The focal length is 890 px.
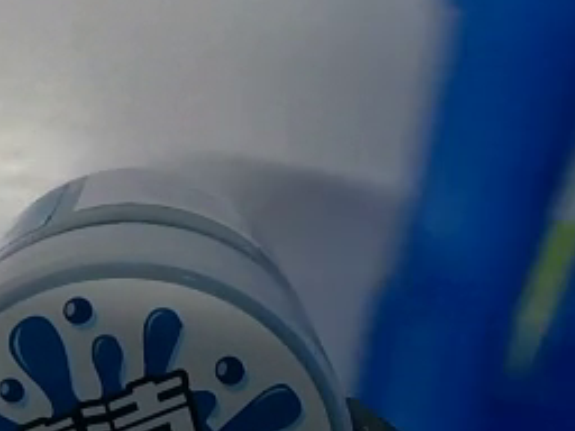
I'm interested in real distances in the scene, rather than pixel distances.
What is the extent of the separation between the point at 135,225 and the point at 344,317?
0.138 m

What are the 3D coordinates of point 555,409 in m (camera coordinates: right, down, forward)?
(0.075, 0.055, 0.256)

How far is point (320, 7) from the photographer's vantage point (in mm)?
244

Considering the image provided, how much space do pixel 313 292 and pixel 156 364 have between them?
141 millimetres

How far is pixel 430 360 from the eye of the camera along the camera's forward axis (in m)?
0.249

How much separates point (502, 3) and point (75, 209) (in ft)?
0.484

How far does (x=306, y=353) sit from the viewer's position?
0.382 feet

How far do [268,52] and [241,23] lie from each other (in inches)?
0.41

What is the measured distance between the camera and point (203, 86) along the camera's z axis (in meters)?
0.242

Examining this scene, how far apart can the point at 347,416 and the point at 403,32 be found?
0.150 meters

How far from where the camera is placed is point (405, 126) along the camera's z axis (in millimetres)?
250

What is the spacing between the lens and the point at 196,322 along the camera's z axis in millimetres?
113

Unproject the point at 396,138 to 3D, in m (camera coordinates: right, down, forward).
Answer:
(0.029, -0.021, 0.250)

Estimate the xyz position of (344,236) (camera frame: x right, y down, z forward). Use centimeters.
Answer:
(1.5, 0.6, 25.1)

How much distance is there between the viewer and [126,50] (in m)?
0.238

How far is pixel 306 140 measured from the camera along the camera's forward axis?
24.7 centimetres

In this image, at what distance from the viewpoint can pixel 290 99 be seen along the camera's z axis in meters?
0.245

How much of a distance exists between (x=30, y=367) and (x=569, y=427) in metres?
0.189
